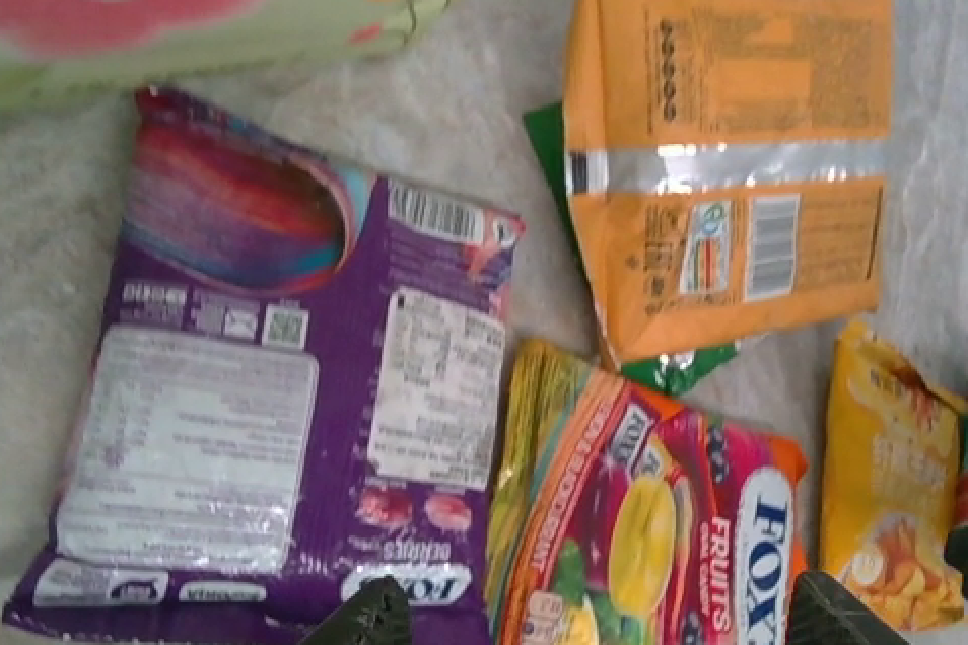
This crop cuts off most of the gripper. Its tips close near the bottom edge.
Q1. How far is the orange packet at column 733, row 157 in front of your fingers, counting only the gripper's forward direction in mm? Roughly is fine.
A1. 245 millimeters

Q2. What is the distance that the fingertips are from the purple packet at column 266, row 390 in mm? Roughly is fine.
A2. 161 millimeters

Q3. Left or right: which way must the jaws travel to line up with the orange packet at column 733, row 157?
A3. right

